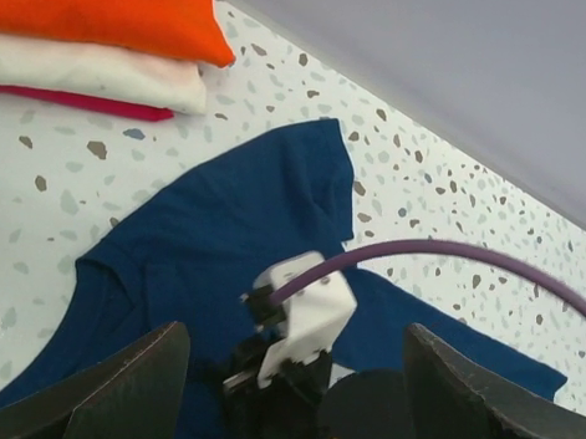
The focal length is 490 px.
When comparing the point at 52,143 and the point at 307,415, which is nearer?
the point at 307,415

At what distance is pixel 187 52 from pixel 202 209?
0.15 m

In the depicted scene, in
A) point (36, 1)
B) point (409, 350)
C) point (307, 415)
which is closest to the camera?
point (409, 350)

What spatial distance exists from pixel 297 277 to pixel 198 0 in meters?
0.35

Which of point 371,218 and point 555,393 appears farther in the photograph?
point 555,393

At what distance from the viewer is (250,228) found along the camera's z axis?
49.7 centimetres

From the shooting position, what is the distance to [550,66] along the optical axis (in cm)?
59.8

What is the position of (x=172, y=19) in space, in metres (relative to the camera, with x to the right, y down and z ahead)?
(-0.108, -0.180, 0.456)

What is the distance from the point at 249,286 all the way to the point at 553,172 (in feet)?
1.87

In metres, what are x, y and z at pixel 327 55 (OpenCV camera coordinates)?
(0.047, -0.215, 0.649)

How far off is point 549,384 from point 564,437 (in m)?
0.71

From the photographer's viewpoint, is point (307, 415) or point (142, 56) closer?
point (307, 415)

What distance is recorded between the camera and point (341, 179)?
57.6 cm

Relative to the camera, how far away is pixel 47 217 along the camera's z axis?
0.41 meters

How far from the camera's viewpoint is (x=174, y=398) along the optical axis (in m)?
0.13

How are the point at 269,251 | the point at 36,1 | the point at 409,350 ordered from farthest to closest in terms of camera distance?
the point at 269,251
the point at 36,1
the point at 409,350

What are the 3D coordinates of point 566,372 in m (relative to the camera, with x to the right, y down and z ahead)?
(0.413, 0.230, 0.691)

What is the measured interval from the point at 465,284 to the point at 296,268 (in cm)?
42.6

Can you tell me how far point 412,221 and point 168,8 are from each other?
371 mm

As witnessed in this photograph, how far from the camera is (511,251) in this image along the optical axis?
714 millimetres

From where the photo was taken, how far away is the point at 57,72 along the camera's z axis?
40.4 cm

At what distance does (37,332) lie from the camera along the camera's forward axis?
377 millimetres

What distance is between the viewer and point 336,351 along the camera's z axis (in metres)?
0.50
